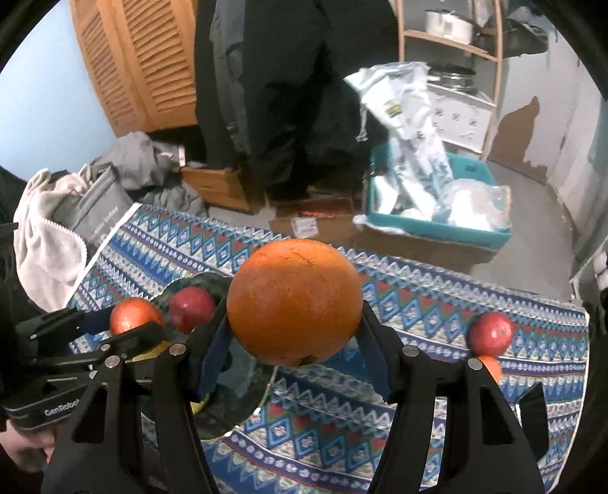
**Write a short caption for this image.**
Gripper holding an orange fruit

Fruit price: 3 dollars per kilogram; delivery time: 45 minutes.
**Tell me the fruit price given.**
The fruit price is 3 dollars per kilogram.

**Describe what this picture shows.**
A black gripper holds a round orange fruit above a table with a blue patterned cloth, with more fruit, a dark plate, hanging dark clothes and a shelf around it.

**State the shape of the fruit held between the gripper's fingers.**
It is round, almost like a ball.

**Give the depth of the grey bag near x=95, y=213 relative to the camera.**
464 millimeters

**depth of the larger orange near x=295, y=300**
78 millimeters

